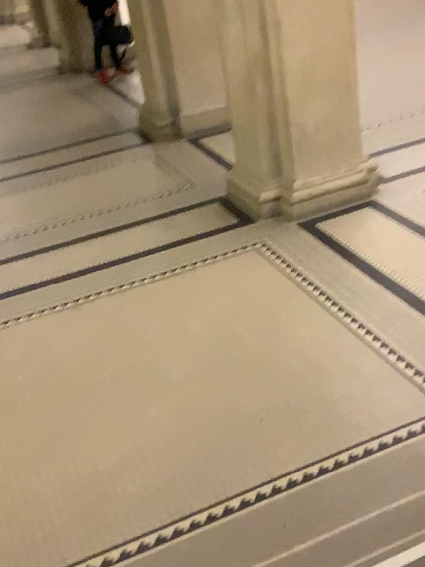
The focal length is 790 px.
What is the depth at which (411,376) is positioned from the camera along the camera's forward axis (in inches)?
164

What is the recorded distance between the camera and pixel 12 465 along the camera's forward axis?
399 cm

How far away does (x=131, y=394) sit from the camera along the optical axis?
442 centimetres

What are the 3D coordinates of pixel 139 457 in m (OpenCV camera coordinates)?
(-0.36, 0.86, 3.92)

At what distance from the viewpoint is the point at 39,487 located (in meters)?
3.82

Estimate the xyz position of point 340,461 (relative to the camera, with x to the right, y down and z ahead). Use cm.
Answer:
(60, 83, 369)

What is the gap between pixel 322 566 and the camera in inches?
123

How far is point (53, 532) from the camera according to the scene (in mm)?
3546

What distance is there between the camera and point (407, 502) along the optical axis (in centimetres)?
340

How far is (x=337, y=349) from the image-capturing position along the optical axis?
4491mm

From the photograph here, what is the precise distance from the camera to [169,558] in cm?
334
